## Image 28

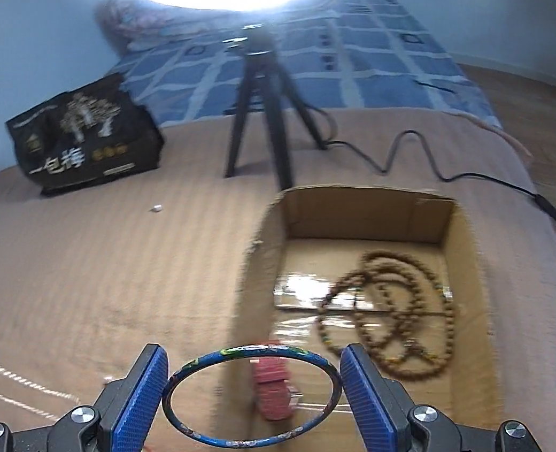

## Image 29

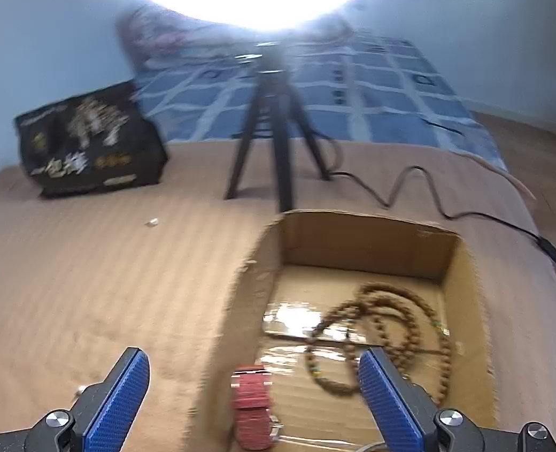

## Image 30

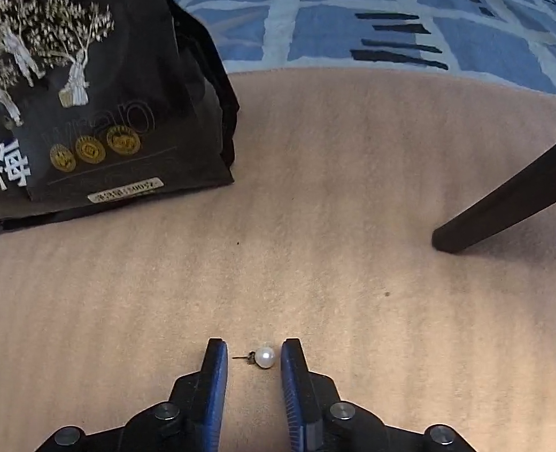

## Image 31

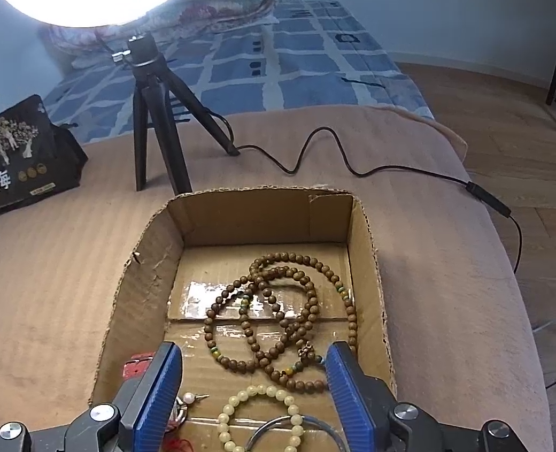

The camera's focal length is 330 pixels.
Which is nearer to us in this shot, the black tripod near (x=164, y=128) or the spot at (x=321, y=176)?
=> The black tripod near (x=164, y=128) sits closer.
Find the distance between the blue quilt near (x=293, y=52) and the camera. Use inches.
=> Roughly 26.6 inches.
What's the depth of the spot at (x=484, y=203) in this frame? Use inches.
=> I'd estimate 13.2 inches.
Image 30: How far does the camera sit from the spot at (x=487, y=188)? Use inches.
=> 5.8 inches, roughly.
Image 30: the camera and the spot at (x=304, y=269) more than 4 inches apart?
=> yes
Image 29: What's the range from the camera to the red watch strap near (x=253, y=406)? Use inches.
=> Close to 6.3 inches.
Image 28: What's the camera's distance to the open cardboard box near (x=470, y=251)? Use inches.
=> Depth: 8.9 inches.
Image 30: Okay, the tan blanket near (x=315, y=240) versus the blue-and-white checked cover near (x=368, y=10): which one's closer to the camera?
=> The tan blanket is closer.
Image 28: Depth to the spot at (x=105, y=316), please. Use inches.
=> It's 11.6 inches away.
